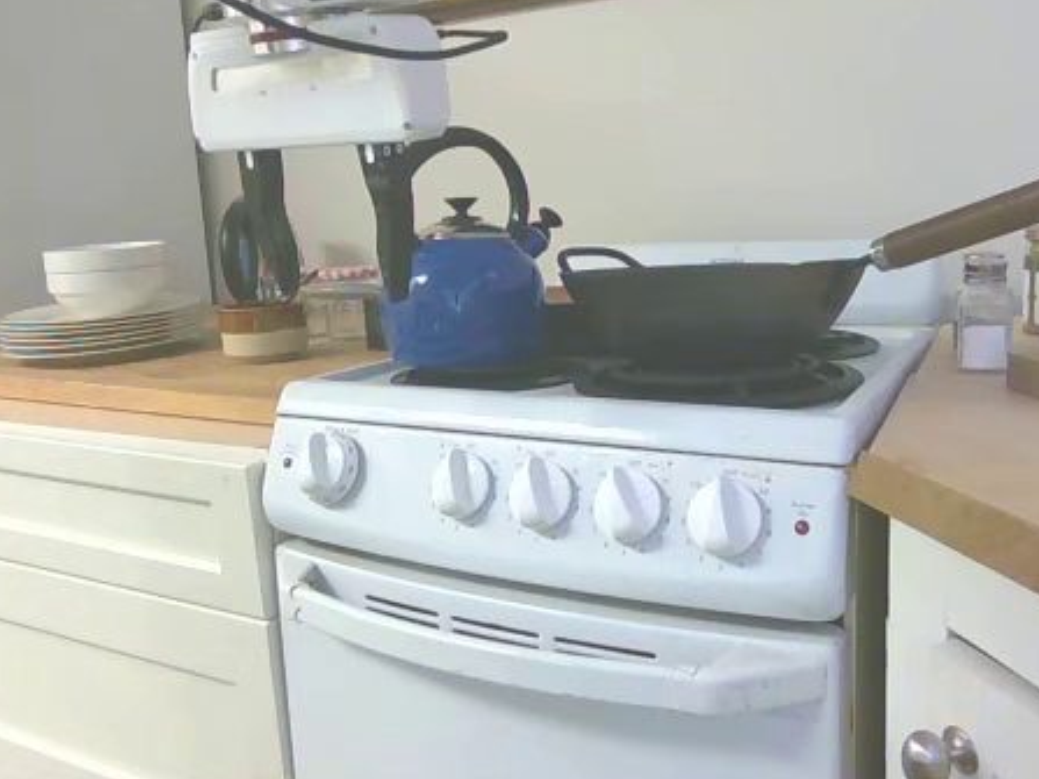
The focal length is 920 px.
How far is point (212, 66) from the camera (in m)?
0.602
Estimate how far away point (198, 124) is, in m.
0.621
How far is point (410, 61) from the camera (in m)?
0.519
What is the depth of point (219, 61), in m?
0.596
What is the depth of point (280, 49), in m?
0.566
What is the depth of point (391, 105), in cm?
53.1
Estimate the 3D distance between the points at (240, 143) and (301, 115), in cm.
6.2
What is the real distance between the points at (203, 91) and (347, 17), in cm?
14.9
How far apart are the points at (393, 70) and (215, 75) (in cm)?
16.1
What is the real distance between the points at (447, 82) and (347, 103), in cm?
6.1
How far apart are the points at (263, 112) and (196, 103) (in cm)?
6.4
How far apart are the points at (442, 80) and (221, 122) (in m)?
0.169
